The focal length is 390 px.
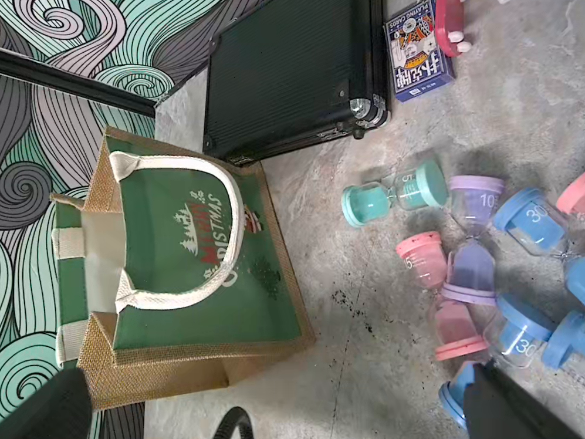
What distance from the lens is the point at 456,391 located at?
14.05 inches

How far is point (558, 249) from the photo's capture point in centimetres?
34.3

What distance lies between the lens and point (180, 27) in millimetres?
685

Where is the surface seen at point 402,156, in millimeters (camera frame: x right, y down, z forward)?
(121, -67, 442)

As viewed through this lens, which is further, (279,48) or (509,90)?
(279,48)

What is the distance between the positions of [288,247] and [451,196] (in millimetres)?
221

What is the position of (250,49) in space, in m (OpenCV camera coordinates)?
(-0.059, -0.229, 0.539)

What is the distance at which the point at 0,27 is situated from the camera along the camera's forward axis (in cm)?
64.6

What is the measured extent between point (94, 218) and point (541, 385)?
498 millimetres

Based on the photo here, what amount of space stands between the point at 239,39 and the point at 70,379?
0.546m

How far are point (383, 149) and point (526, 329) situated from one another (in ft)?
0.704

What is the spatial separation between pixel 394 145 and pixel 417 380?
8.82 inches

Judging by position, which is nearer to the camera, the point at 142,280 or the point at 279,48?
the point at 142,280

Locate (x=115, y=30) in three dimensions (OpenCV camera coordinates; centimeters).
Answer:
(-32.7, -32.7, 67.6)

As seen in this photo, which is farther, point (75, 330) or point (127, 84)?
point (127, 84)

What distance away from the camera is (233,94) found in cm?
55.7

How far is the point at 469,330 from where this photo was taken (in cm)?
37.6

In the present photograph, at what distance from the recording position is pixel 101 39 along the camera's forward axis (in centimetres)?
69.4

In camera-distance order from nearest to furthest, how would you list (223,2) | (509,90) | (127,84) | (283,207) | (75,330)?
(509,90)
(75,330)
(283,207)
(223,2)
(127,84)

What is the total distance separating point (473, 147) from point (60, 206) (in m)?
0.492

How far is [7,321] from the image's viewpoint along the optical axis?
2.194 ft

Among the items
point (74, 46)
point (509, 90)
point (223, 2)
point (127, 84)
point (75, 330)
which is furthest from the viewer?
point (127, 84)

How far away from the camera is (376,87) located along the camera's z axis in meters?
0.435
